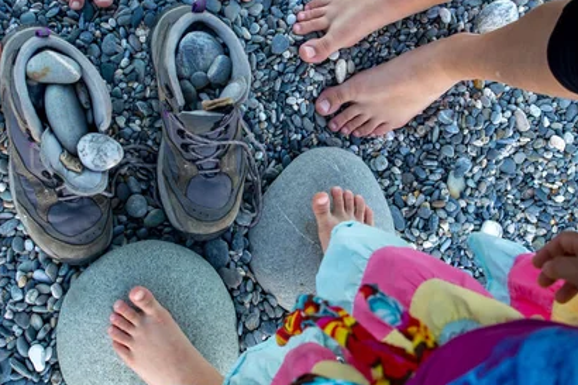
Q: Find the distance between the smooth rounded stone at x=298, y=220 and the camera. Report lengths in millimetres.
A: 1141 mm
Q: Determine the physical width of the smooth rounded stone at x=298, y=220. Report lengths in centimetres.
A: 16.9 cm
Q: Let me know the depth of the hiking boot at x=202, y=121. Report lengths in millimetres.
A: 996 mm
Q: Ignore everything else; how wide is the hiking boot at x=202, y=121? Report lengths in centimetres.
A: 9.3 cm
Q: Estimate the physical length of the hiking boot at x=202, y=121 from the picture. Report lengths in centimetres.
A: 26.8 cm
